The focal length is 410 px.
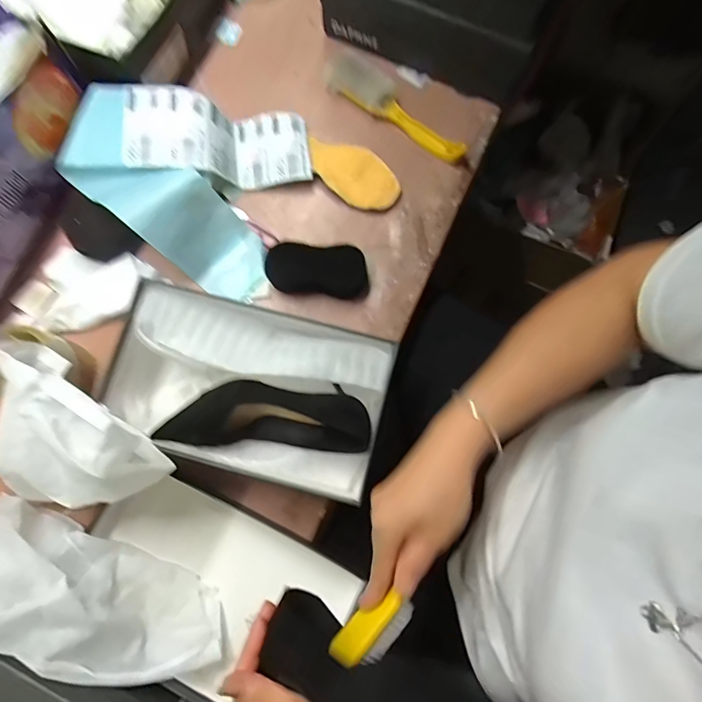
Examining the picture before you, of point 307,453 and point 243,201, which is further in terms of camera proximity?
point 243,201

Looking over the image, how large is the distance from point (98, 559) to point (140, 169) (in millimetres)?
453

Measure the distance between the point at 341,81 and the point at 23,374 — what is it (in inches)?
20.67

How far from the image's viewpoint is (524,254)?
931mm

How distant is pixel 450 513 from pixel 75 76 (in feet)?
2.092

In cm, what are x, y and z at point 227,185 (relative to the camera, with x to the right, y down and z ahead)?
(-16.5, -22.2, 55.0)

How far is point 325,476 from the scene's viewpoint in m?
0.471

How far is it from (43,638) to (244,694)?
0.778ft

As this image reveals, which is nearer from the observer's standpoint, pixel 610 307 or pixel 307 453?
pixel 610 307

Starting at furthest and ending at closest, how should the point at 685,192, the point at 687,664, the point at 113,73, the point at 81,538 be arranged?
the point at 685,192 → the point at 113,73 → the point at 81,538 → the point at 687,664

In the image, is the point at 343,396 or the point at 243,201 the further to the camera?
the point at 243,201

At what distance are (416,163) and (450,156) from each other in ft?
0.162

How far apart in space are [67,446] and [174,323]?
0.166 meters

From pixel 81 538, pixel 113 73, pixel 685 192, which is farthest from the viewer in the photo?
pixel 685 192

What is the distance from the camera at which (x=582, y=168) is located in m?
1.064

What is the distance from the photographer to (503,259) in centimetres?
99.0

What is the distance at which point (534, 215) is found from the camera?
3.358 feet

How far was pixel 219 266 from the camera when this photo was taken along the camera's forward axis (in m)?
0.537

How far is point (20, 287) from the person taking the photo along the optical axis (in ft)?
1.730

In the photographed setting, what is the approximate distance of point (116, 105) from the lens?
50.5 cm

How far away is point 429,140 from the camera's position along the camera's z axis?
0.589 metres

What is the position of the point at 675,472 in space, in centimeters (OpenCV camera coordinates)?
(16.7, 6.3, 21.1)

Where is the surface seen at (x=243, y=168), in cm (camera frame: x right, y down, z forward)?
(-14.7, -25.1, 56.2)
